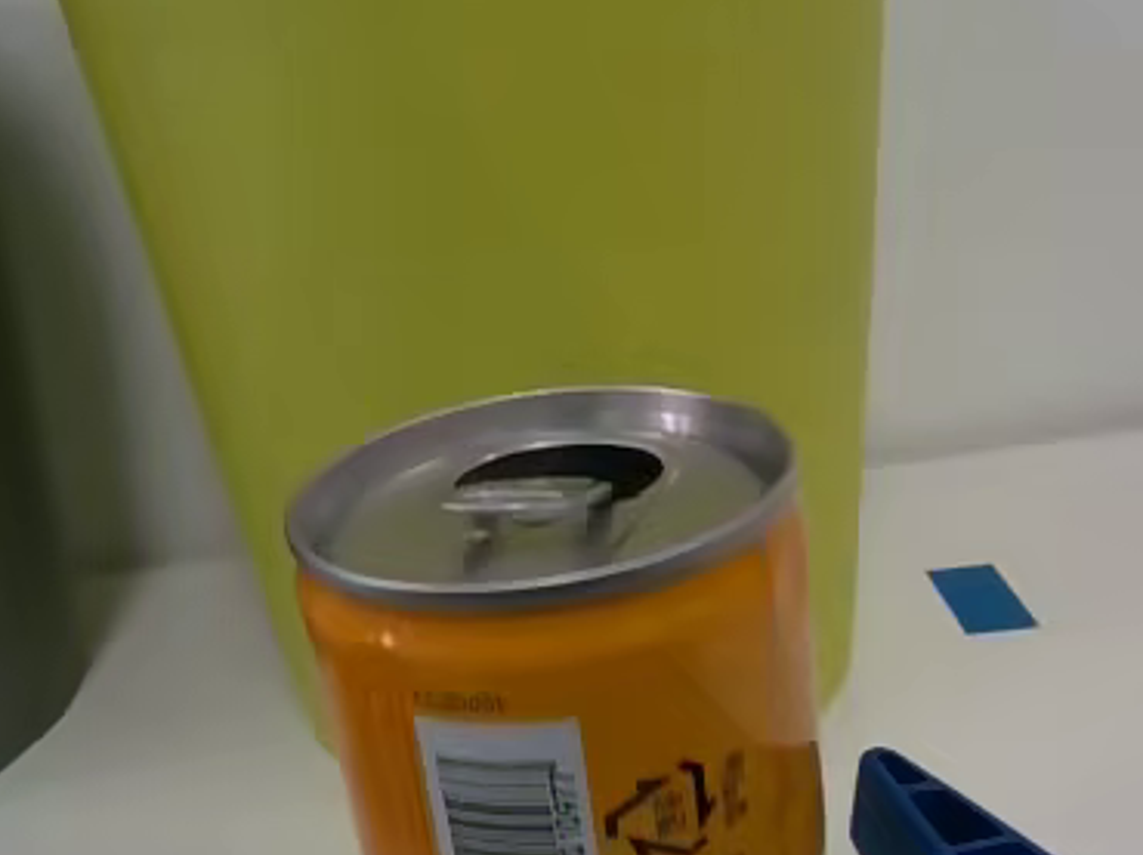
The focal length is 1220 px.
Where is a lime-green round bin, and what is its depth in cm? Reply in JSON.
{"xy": [421, 35], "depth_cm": 21.2}
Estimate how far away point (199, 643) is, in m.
0.40
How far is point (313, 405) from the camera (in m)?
0.26
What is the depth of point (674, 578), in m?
0.10
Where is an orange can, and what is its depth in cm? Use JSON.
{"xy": [576, 714], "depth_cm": 10.3}
